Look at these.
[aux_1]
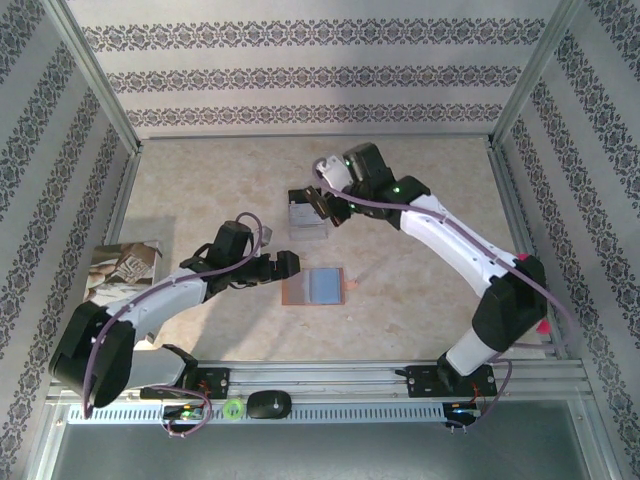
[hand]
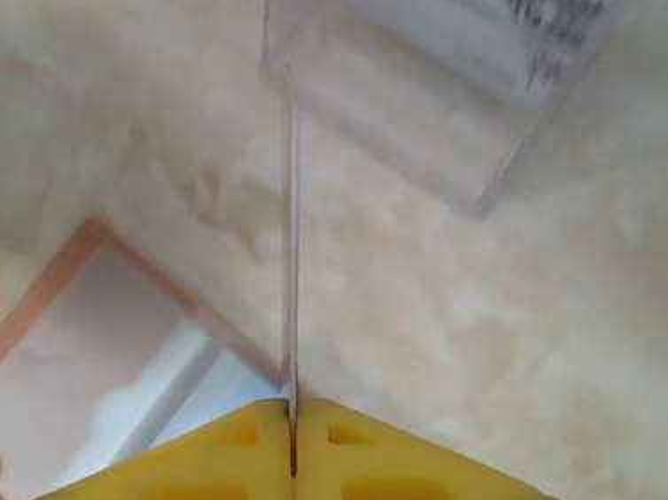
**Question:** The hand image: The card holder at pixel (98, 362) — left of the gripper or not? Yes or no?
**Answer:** yes

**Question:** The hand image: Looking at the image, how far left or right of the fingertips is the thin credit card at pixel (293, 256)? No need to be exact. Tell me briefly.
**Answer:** Something like 4 millimetres to the right.

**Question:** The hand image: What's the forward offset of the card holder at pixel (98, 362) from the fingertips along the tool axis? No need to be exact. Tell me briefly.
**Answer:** The card holder at pixel (98, 362): 138 millimetres.

